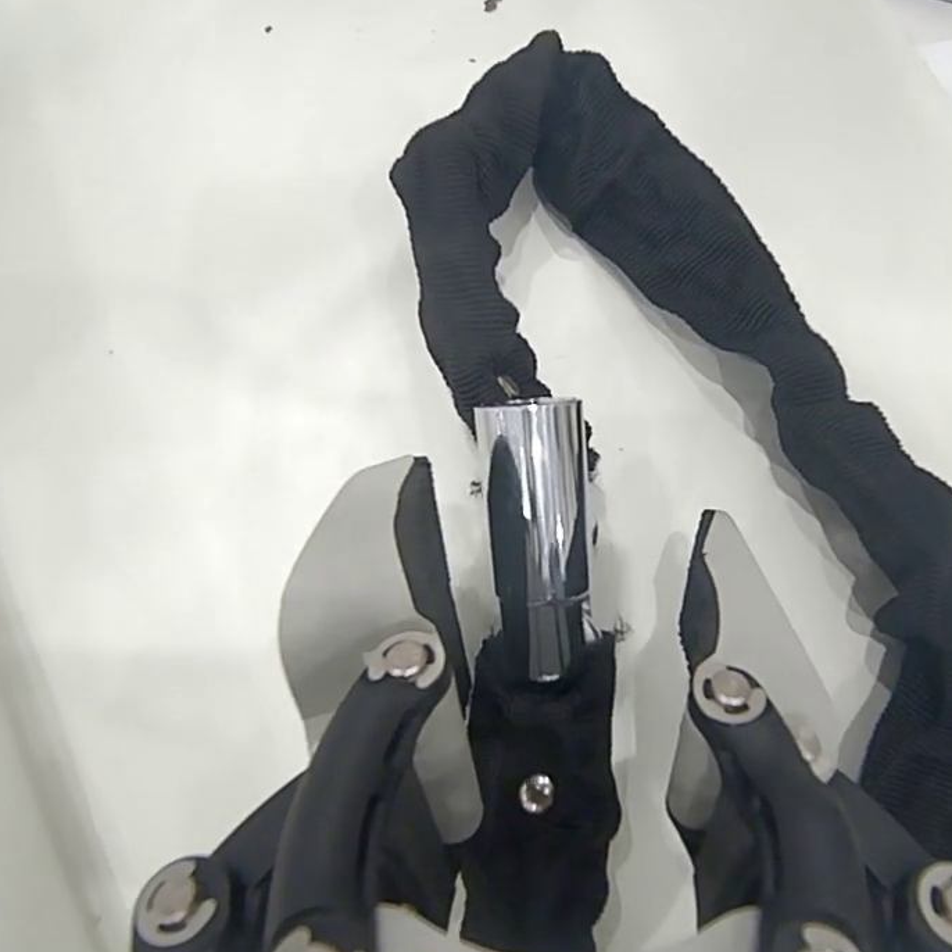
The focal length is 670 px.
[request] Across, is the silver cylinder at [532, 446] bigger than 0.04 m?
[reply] No
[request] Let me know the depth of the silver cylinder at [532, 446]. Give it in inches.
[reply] 4.2 in
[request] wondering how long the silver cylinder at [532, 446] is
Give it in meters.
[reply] 0.046 m
